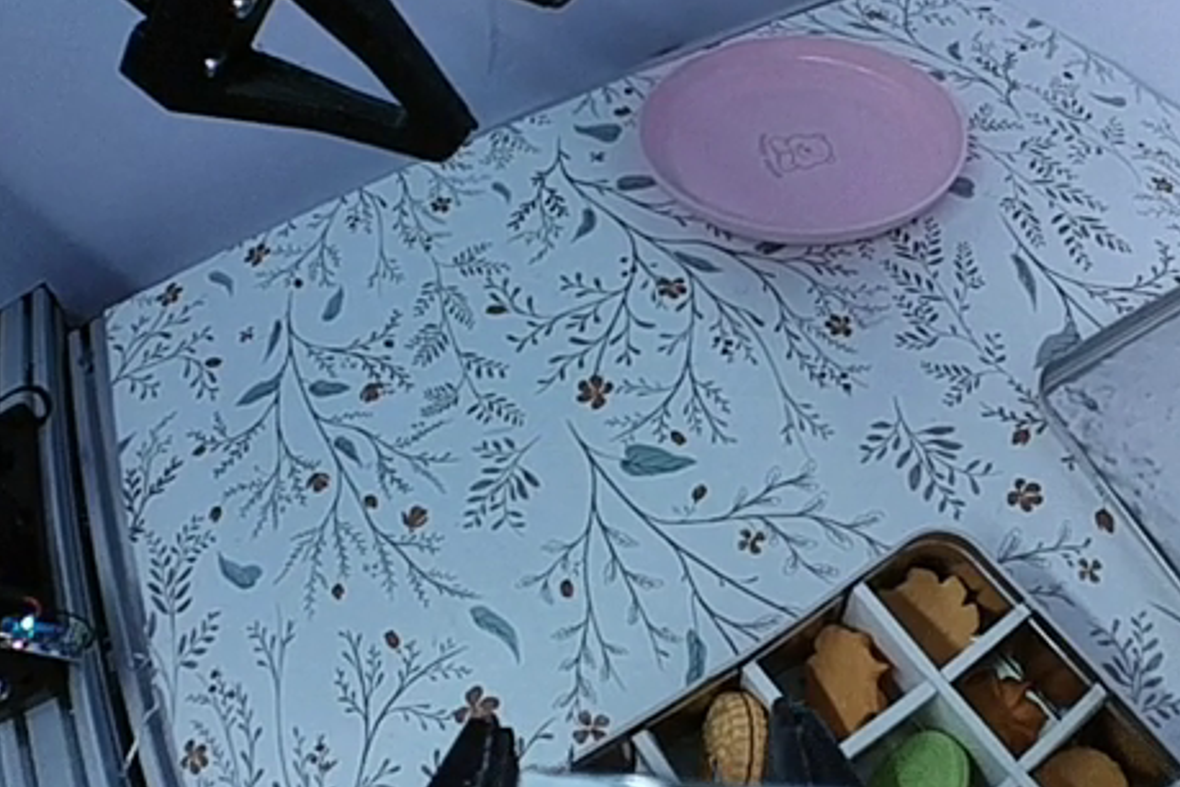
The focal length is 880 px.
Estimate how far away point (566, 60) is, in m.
0.652
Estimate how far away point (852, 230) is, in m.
0.443
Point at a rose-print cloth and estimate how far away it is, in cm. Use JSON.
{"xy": [494, 438], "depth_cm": 40.8}
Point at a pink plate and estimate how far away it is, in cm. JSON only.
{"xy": [787, 140], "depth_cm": 53.0}
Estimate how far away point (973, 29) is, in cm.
61.1
